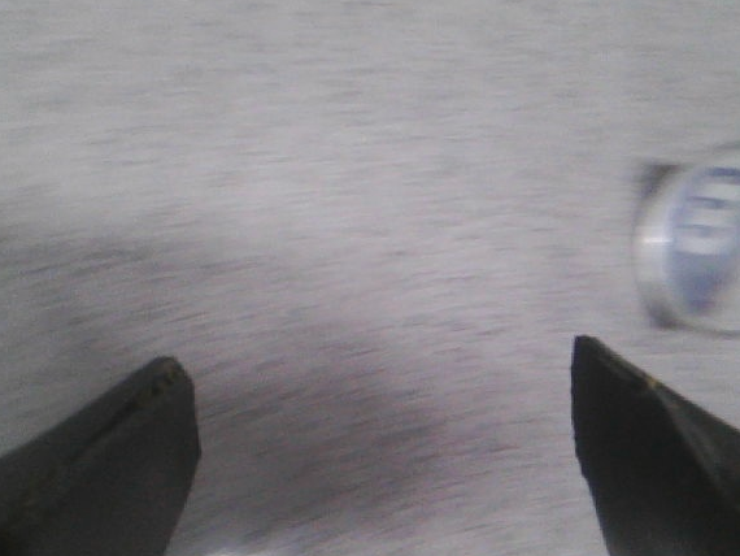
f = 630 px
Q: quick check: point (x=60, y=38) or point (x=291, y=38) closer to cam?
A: Point (x=60, y=38).
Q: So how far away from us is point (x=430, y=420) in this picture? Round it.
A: 0.22 m.
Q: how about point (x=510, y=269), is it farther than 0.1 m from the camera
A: Yep.
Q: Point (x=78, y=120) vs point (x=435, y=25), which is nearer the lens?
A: Point (x=78, y=120).
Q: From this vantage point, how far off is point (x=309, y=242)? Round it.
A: 0.22 m.
